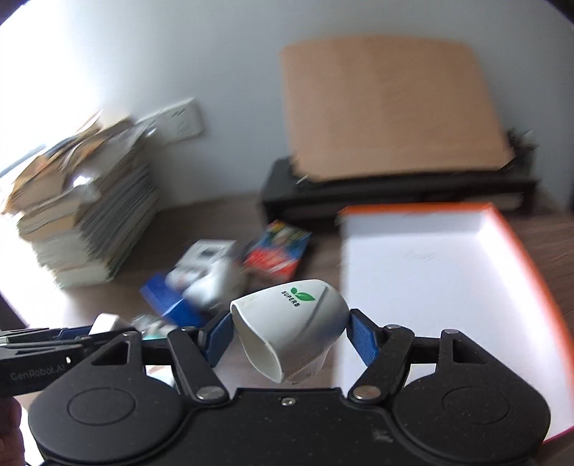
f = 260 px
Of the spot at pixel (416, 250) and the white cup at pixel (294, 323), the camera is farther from the spot at pixel (416, 250).
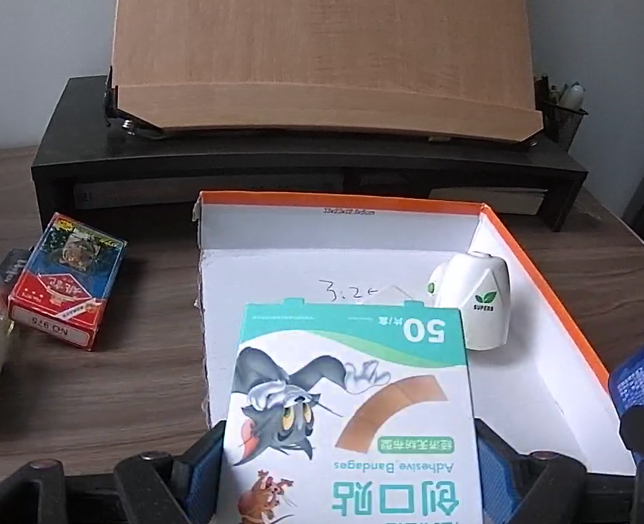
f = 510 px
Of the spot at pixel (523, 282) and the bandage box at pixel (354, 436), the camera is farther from the spot at pixel (523, 282).
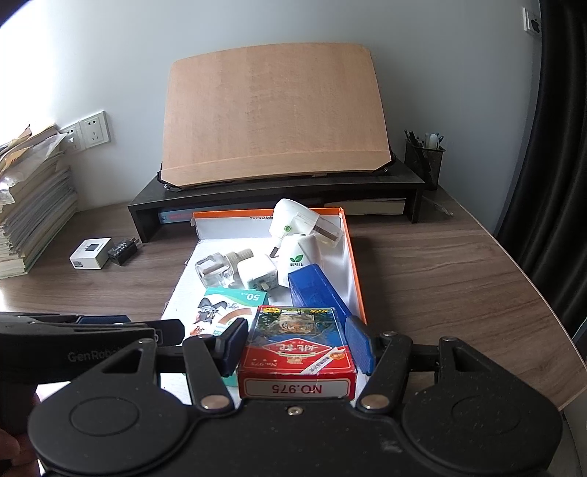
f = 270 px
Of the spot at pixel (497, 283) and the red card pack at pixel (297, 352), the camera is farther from the spot at pixel (497, 283).
